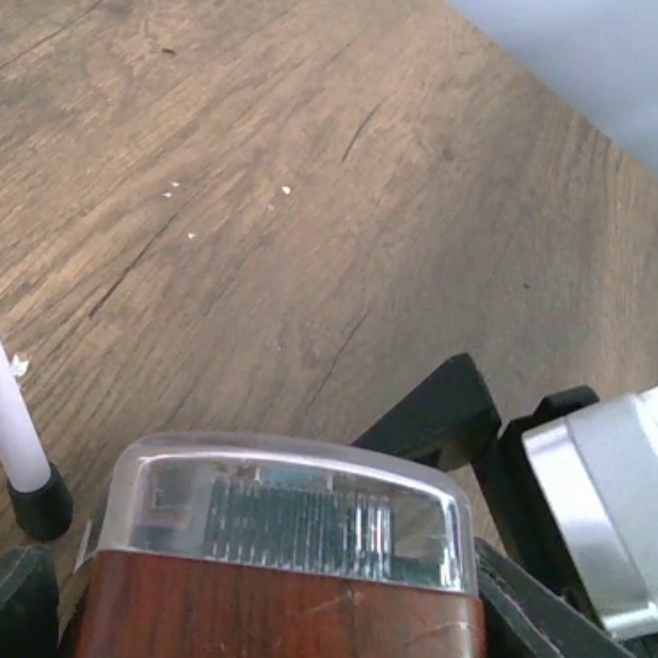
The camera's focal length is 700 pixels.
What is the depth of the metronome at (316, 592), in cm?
7.7
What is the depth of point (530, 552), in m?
0.22
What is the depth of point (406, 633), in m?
0.07
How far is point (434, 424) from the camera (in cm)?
20.6
